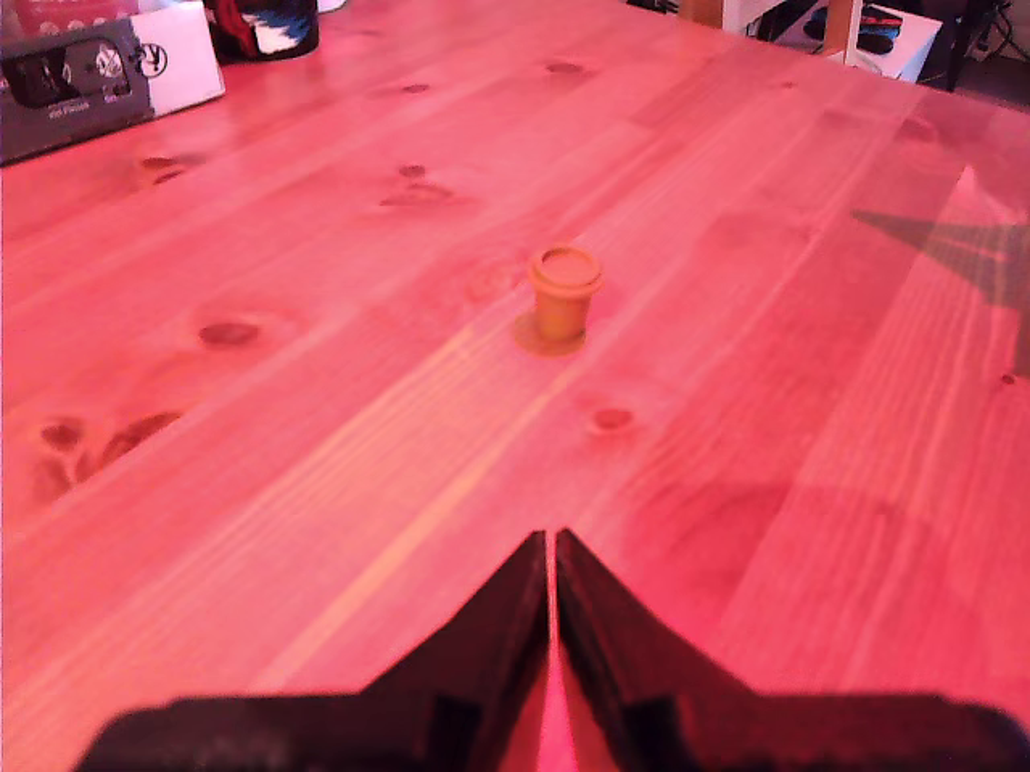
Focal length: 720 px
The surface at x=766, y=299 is 0.0cm above the table.
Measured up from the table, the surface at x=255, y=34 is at 1.9cm.
